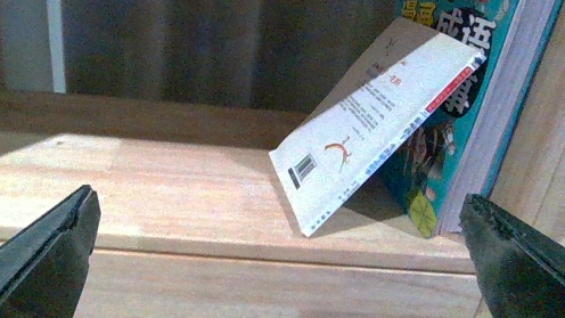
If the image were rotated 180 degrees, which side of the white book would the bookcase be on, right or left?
Right
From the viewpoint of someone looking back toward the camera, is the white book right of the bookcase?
No
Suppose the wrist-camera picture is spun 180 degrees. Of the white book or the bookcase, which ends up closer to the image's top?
The bookcase
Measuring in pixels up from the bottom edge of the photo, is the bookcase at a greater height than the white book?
No
